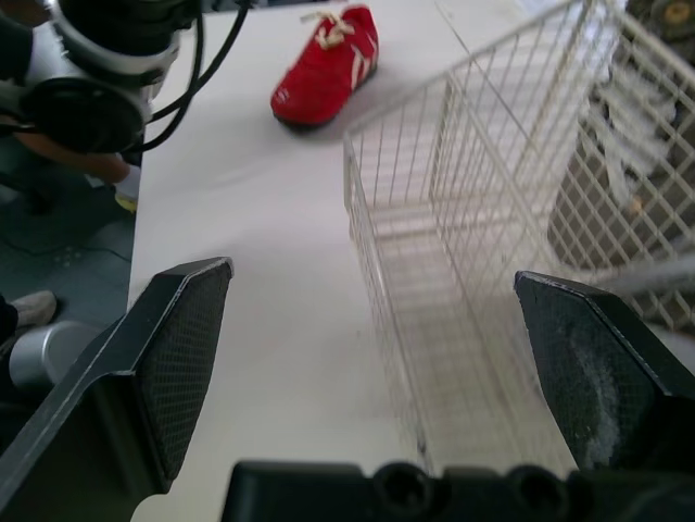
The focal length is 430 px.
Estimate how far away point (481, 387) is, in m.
0.267
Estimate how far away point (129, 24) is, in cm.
21.5
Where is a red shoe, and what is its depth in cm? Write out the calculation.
Pixel: (337, 62)
Endpoints: (302, 53), (362, 84)
Size in pixels = √((362 − 302)² + (84 − 53)²) = 68 px
Physical size ≈ 7.3 cm
Distance from the camera = focal length × physical size ÷ size in pixels = 430 × 7.3 ÷ 68 = 46.2 cm
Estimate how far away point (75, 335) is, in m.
0.403
